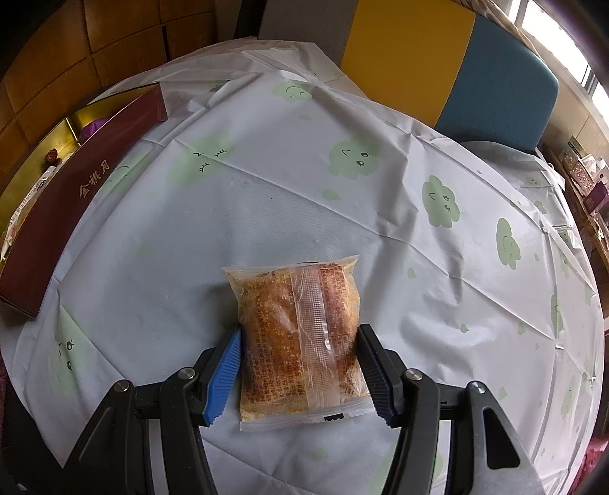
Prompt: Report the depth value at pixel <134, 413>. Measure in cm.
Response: About 5.3 cm.

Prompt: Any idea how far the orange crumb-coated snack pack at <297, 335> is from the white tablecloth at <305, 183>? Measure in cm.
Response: approx 11.5 cm

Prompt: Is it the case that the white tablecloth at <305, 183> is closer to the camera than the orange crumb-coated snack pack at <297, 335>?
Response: no

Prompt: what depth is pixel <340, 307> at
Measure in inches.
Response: Pixel <340, 307> sits about 4.3 in away.

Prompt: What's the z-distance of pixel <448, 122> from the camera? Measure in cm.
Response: That's 54.2 cm.

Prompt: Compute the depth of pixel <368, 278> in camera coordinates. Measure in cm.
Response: I'd say 14.1 cm.

